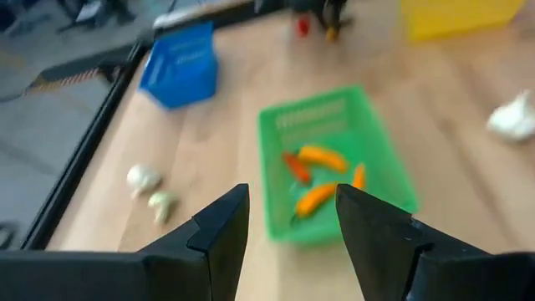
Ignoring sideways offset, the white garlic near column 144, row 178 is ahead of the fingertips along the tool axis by 206 mm.
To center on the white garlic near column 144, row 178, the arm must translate left.
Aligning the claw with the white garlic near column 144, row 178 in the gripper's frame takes 166 mm to the left and 88 mm down.
